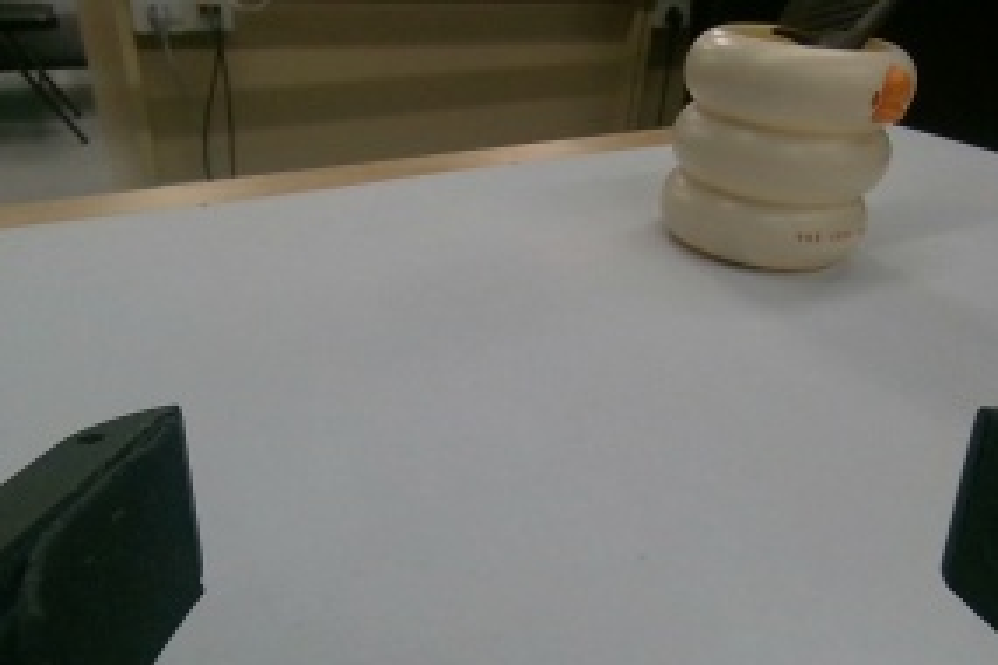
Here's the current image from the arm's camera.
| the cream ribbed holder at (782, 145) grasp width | 0.096 m |
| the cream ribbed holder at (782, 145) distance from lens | 0.338 m |
